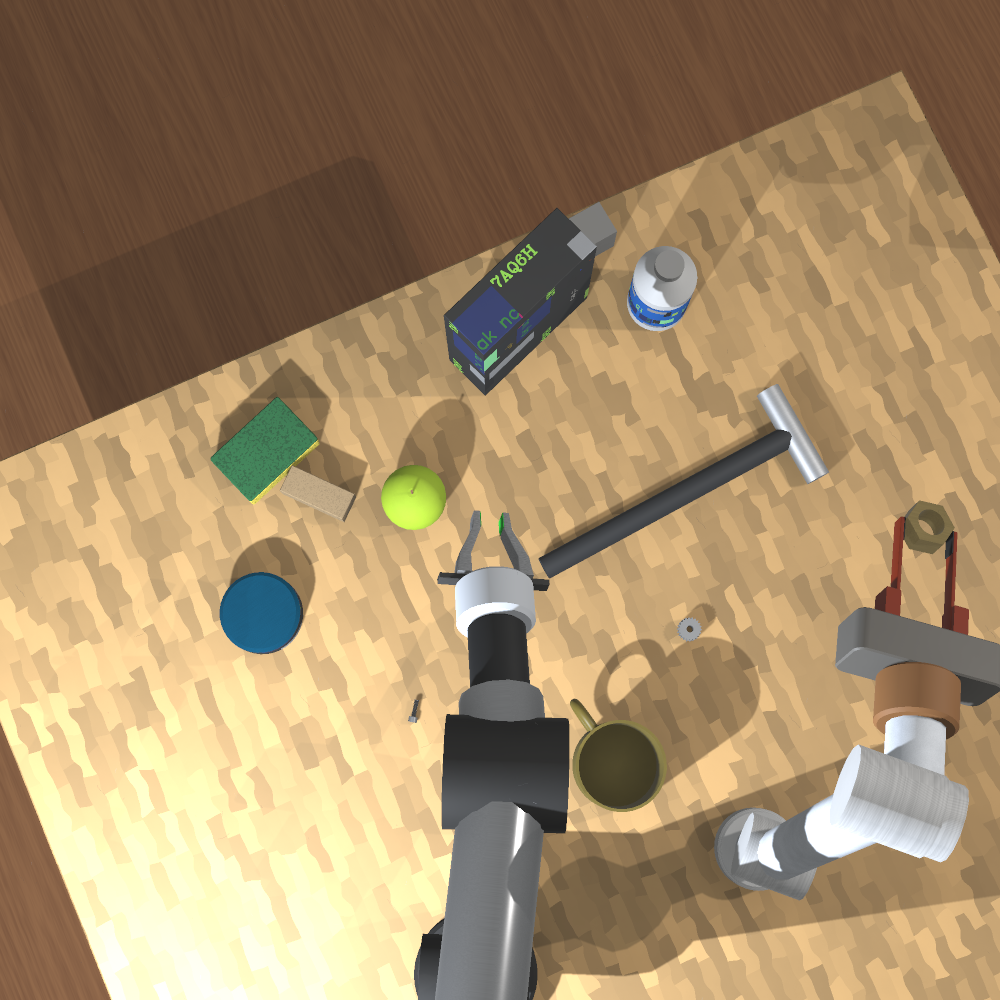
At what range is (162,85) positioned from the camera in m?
2.736

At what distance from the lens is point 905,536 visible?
1.443 m

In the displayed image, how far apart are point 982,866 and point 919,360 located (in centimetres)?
54.4

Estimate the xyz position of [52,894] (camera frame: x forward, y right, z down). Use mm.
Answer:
(2540, -685, 604)

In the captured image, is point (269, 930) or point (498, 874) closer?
point (498, 874)

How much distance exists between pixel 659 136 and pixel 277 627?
1.322m

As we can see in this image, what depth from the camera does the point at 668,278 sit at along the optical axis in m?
1.683

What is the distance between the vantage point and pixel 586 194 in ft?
8.882

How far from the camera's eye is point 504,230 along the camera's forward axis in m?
2.698

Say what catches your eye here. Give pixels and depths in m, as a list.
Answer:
- gear [684, 631]: 1.757 m
- can [261, 613]: 1.739 m

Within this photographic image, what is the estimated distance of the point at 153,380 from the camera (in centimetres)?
266.1

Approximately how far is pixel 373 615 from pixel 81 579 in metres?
0.316

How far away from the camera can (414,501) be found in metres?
1.729

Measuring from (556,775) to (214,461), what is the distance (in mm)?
602

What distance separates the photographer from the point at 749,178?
6.060 feet

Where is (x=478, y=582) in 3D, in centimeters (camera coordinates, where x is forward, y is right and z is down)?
(147.2, -1.9, 7.3)

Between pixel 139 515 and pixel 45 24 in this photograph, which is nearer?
pixel 139 515

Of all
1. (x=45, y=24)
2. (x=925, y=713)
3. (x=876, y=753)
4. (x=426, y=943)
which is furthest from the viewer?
(x=45, y=24)
